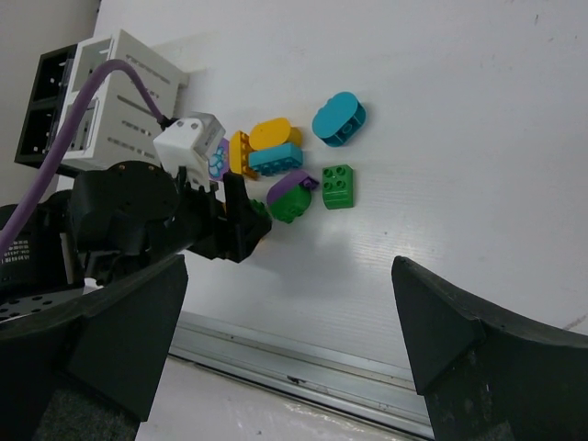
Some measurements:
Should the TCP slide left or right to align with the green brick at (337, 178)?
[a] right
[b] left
[a]
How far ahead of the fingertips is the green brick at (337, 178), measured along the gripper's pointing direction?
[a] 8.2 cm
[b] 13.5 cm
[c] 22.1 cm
[c]
